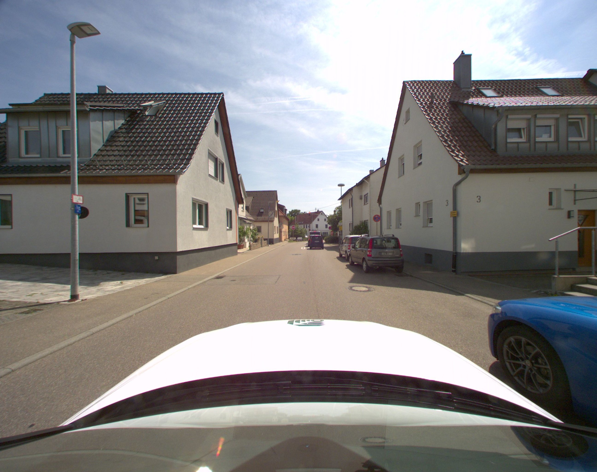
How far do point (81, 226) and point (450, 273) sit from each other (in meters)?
14.4

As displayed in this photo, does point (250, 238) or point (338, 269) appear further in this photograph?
point (250, 238)

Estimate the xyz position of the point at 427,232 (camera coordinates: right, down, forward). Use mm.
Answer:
(5668, -105, 10159)

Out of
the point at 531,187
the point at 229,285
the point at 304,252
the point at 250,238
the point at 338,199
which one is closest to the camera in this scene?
the point at 229,285

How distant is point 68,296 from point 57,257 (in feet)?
17.9

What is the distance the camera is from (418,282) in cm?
711

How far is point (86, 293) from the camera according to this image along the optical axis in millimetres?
5769

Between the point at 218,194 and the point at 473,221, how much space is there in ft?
40.7

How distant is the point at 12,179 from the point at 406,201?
57.0 ft

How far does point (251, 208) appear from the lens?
127ft

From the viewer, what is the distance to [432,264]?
31.9ft

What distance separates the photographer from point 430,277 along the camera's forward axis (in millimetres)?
7803

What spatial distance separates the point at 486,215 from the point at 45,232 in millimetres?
16786

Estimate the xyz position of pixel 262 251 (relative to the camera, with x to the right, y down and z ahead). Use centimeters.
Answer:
(-372, 158, 2087)

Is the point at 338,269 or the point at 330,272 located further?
the point at 338,269

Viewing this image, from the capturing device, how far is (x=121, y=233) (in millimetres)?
8858

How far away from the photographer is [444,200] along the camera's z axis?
889 cm

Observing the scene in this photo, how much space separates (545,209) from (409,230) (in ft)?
16.1

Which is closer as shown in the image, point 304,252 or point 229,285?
point 229,285

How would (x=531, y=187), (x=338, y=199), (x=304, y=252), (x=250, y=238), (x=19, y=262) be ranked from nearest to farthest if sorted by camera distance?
1. (x=531, y=187)
2. (x=19, y=262)
3. (x=304, y=252)
4. (x=250, y=238)
5. (x=338, y=199)

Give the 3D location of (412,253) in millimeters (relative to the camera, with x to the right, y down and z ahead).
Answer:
(5682, 972, 11552)

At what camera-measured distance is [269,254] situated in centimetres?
1863

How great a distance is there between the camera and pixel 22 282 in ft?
21.4
